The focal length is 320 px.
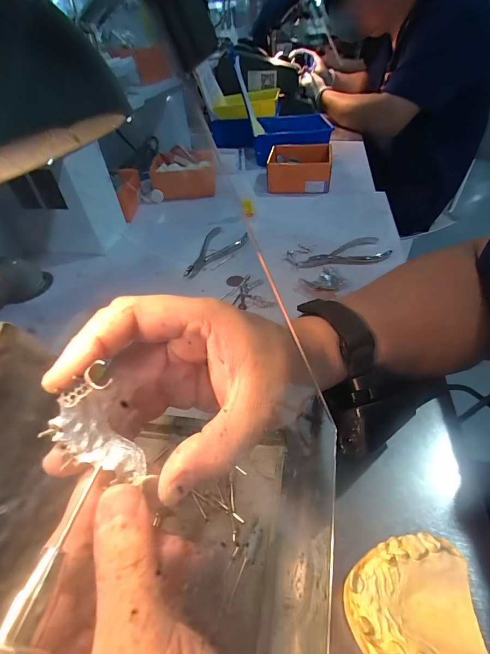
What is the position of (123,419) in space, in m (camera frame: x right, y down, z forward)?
(-0.059, 0.045, 0.157)

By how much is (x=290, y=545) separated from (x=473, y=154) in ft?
4.462

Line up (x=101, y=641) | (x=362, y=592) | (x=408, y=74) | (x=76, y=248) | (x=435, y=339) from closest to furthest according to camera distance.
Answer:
(x=101, y=641), (x=362, y=592), (x=435, y=339), (x=76, y=248), (x=408, y=74)

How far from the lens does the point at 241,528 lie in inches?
7.66

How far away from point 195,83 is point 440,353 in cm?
89.4

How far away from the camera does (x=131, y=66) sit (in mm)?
528

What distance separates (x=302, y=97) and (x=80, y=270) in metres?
0.945

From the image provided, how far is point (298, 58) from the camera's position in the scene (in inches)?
39.61

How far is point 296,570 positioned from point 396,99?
41.27 inches

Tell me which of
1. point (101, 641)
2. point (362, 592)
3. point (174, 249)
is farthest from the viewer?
point (174, 249)

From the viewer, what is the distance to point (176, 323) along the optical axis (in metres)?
0.150

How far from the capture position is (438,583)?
0.173 m

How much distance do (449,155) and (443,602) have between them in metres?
1.258

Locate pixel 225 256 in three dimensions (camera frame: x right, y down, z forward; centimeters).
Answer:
(-2.8, -10.1, 45.7)

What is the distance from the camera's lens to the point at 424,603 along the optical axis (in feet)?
0.563

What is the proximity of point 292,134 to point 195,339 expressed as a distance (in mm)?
702

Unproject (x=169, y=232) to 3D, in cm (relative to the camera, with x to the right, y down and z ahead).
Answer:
(-12.2, -15.4, 52.5)

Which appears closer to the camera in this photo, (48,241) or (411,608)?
(411,608)

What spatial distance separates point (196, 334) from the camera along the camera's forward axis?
0.157m

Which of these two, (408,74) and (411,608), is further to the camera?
(408,74)

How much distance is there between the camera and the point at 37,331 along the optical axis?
418 mm

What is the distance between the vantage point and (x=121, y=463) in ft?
0.441

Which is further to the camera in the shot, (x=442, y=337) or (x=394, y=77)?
(x=394, y=77)
